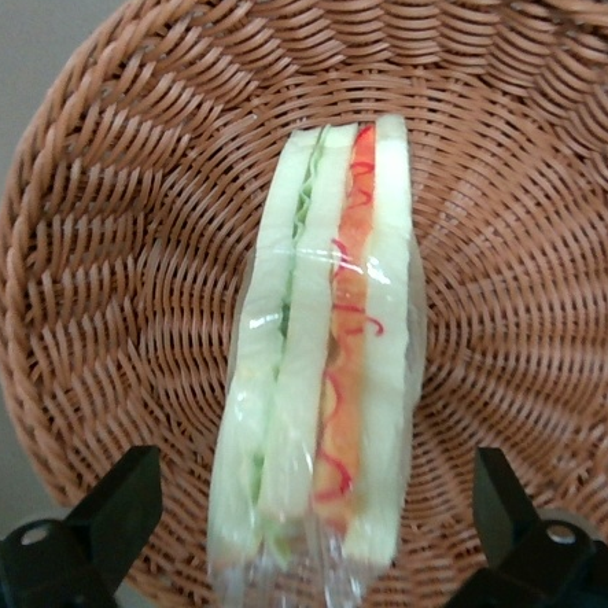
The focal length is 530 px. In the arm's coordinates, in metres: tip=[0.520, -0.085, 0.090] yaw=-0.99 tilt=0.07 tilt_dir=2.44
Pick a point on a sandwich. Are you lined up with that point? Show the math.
Sandwich: at (323, 389)
Spot straight below the gripper: (321, 456)
Offset right in the image: about 0.003 m
Offset up in the image: about 0.029 m
Image right, in the arm's axes = (cos(yaw), sin(yaw)) = (cos(-0.99), sin(-0.99)) = (0.549, -0.836)
Image up, in the arm's axes = (-sin(yaw), cos(yaw)) = (0.836, 0.549)
Move = offset right * image right + offset up * image up = 0.003 * (0.549, -0.836) + 0.029 * (0.836, 0.549) = (0.026, 0.013) m
Target = tip + move = (0.520, -0.085) + (0.026, 0.013) = (0.546, -0.072) m
Distance to move = sqrt(0.026^2 + 0.013^2) = 0.029 m
Lined up (within 0.02 m)? 0.029 >= 0.02, so no
